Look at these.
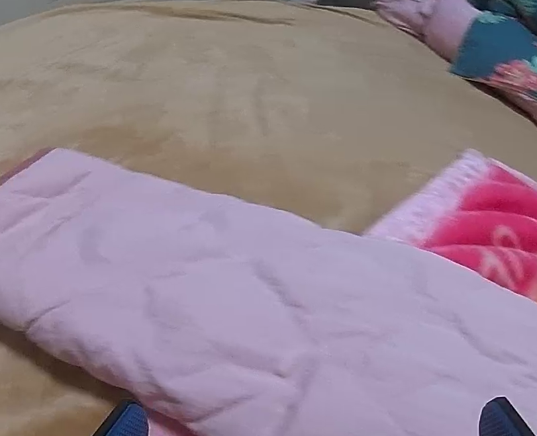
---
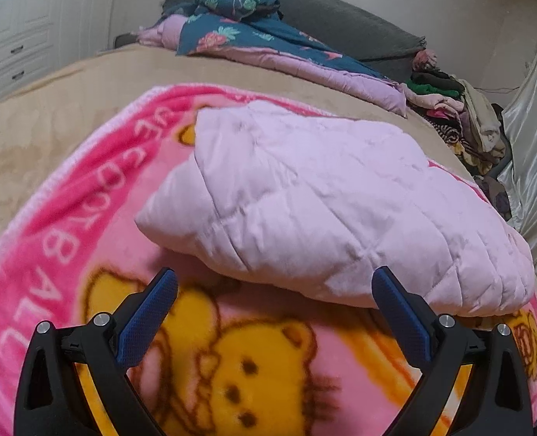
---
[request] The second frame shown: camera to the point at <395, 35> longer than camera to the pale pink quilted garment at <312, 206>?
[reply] Yes.
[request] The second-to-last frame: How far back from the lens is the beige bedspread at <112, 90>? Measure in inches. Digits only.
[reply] 16.3
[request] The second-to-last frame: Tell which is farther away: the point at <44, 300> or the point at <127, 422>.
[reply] point at <44, 300>
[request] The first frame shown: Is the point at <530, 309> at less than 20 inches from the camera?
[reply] Yes.
